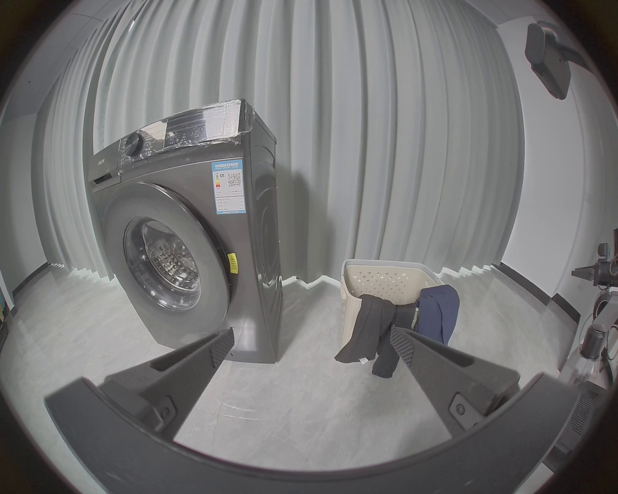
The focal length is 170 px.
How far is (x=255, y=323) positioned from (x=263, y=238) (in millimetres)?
256

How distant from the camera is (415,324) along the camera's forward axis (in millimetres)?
445

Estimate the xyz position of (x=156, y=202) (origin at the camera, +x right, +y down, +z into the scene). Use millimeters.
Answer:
(-322, -94, 274)

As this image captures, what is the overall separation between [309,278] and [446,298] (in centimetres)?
76.4

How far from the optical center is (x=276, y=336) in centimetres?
64.0

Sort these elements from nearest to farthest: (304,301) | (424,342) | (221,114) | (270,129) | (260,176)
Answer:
(424,342), (221,114), (260,176), (270,129), (304,301)

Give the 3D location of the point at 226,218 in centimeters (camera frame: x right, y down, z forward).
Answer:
(-17.4, -6.0, 33.5)

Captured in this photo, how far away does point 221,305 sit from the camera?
37.4 centimetres

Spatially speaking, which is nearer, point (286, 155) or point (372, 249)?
point (286, 155)

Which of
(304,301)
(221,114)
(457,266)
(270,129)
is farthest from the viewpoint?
(457,266)

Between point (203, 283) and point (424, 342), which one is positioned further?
point (203, 283)

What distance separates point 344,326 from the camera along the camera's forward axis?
1.780ft

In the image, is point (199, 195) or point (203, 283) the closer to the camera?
point (199, 195)

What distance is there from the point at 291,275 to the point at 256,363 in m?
0.602

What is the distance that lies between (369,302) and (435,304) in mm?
209

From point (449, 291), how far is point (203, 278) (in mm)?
720

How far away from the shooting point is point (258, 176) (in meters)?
0.379

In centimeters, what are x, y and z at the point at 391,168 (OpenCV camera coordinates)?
(46.5, -43.6, 82.3)

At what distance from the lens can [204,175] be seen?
29.4 cm

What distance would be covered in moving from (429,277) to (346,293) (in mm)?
380

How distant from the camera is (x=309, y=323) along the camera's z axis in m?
0.791

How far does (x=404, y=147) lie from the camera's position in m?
0.793

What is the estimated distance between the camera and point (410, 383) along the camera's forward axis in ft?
1.532
